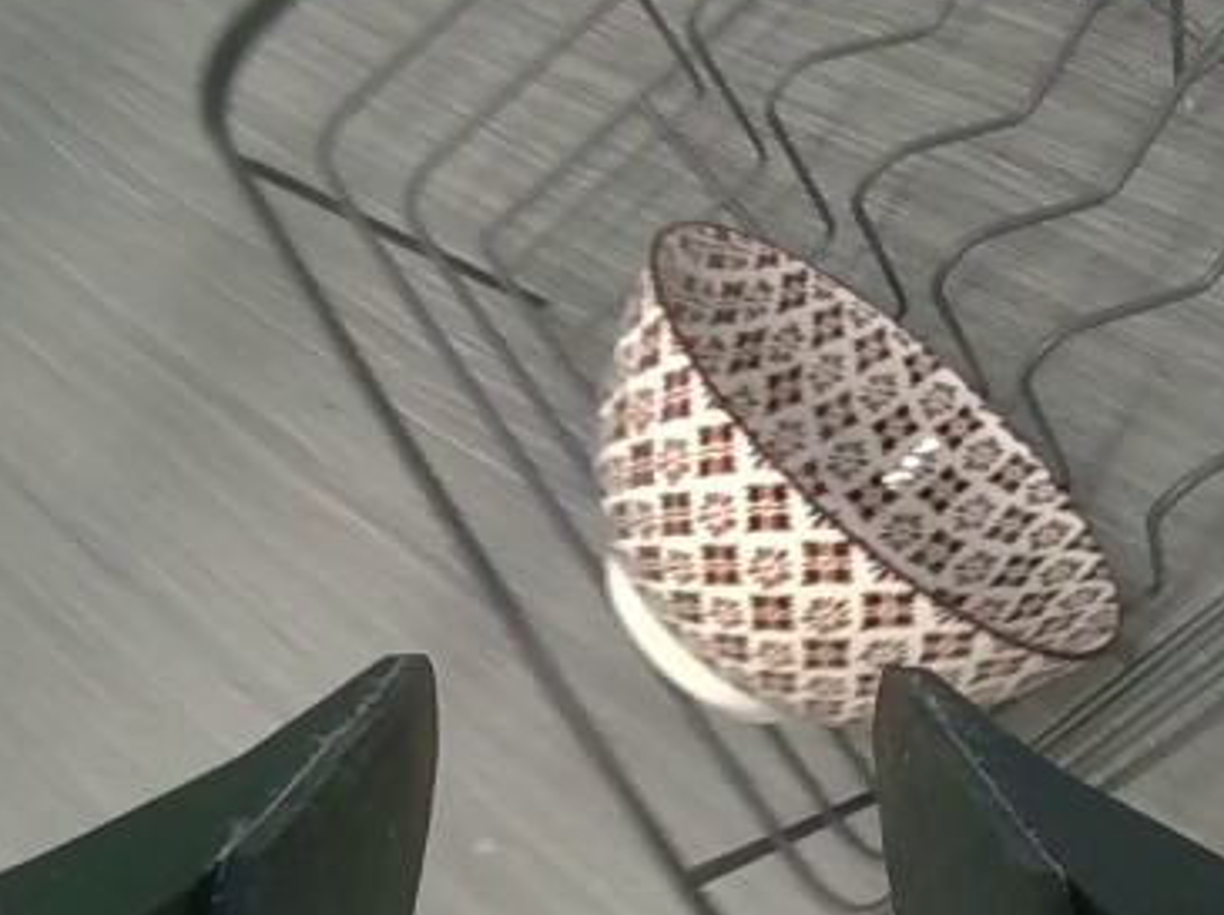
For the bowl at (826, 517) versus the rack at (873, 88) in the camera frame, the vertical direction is down.
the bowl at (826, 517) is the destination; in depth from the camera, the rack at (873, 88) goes closer
